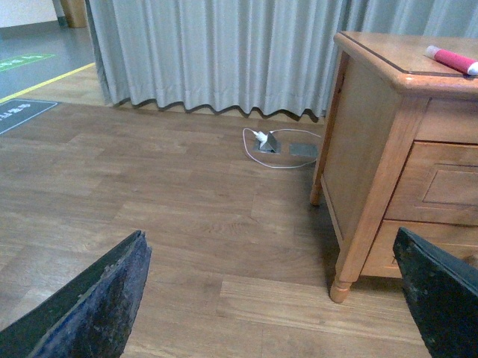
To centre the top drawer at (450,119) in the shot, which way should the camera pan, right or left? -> right
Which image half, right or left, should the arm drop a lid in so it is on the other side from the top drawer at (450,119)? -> left
